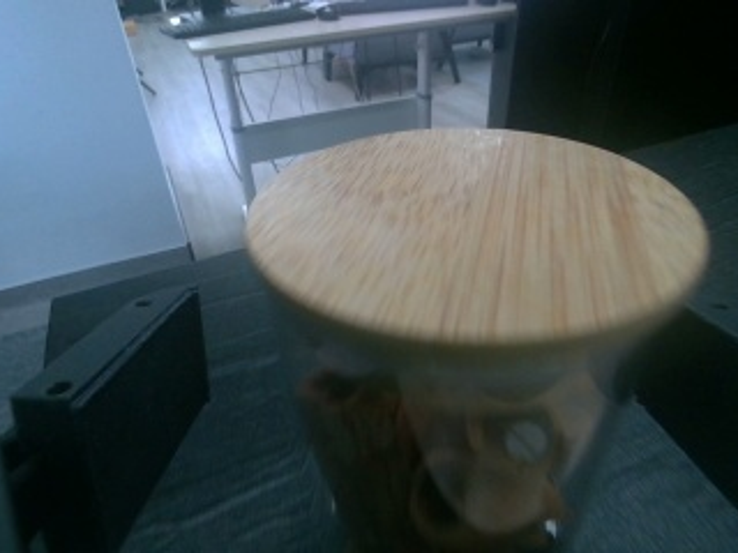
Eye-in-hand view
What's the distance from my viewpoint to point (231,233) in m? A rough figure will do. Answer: I'd say 2.0 m.
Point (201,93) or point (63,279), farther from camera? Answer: Point (201,93) lies farther out.
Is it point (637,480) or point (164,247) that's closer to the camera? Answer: Point (637,480) is nearer.
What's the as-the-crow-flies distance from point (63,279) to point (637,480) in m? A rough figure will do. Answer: About 1.8 m, straight-line.
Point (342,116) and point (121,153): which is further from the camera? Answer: Point (342,116) is further.
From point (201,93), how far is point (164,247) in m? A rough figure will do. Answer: Roughly 2.2 m in a straight line.
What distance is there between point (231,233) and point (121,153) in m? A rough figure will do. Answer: Approximately 0.5 m.
